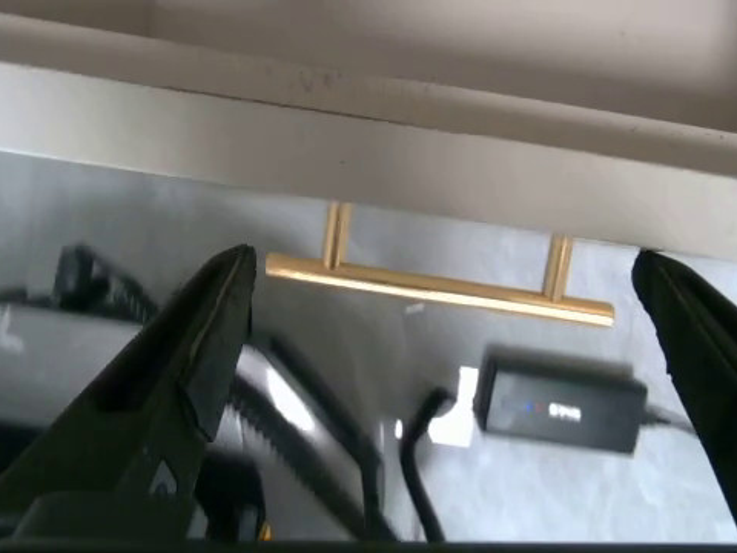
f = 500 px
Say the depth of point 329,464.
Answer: About 44.6 centimeters.
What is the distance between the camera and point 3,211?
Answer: About 70.3 centimeters.
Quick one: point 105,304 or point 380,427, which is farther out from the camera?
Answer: Point 380,427.
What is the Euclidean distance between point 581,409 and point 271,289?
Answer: About 44.9 centimeters.
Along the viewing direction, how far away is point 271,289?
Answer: About 69.4 centimeters.
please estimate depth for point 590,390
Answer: About 65.1 centimeters.
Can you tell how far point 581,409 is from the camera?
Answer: About 65.7 centimeters.
